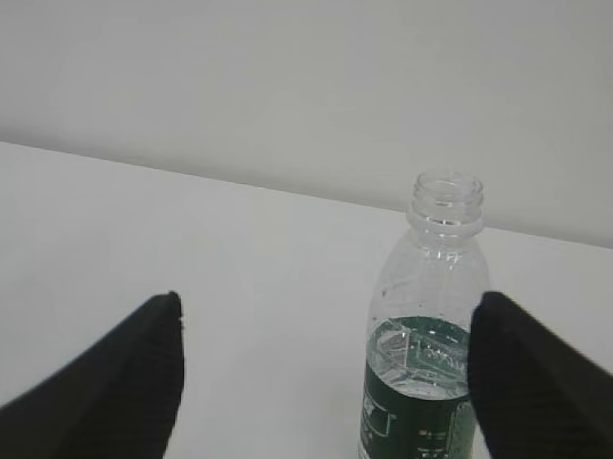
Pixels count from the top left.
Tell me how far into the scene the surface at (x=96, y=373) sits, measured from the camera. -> Approx. 8.7 cm
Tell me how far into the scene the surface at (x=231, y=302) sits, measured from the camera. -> Approx. 43.5 cm
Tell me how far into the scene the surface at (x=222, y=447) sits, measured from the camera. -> Approx. 32.5 cm
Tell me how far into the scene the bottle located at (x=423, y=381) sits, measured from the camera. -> Approx. 24.9 cm
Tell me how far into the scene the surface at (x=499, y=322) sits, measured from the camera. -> Approx. 10.2 cm
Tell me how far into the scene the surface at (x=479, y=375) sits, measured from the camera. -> Approx. 11.2 cm
